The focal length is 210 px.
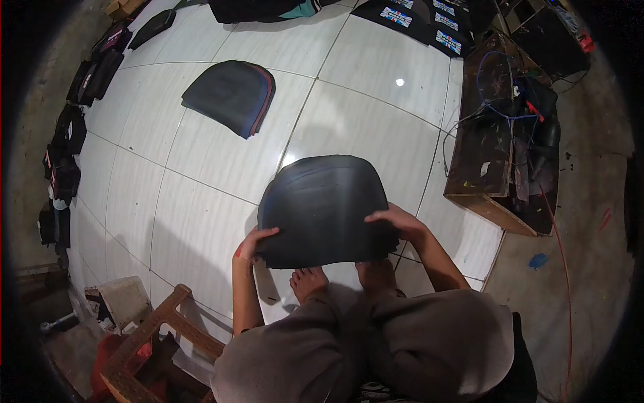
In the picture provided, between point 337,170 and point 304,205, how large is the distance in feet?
0.373

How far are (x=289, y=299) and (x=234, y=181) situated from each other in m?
0.373

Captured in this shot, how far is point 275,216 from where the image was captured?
478 mm

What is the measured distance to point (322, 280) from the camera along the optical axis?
530 mm

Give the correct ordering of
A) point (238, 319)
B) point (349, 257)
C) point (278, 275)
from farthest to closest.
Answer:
point (278, 275) > point (349, 257) > point (238, 319)

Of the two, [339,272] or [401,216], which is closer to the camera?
[401,216]

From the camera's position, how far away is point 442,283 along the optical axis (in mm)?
378

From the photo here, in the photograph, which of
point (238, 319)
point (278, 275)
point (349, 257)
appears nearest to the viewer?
point (238, 319)

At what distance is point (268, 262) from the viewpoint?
481 mm

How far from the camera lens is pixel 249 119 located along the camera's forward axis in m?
0.517

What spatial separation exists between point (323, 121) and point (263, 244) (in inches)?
13.92

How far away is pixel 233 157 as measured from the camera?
532mm

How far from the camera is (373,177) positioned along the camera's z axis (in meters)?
0.472

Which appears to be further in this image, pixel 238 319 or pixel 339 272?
pixel 339 272

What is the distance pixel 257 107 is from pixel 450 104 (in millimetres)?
604

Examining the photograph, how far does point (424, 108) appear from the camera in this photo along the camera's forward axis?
1.733 ft

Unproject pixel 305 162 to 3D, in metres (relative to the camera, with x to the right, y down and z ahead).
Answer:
(-0.049, -0.107, 0.510)

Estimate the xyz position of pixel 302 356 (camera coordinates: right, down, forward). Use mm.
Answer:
(-21, 145, 159)

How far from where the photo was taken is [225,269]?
1.795 ft

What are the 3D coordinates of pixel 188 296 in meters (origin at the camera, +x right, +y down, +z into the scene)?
(-0.480, 0.321, 0.559)

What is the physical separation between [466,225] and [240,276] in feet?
2.148

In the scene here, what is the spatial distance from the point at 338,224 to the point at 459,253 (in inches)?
16.49
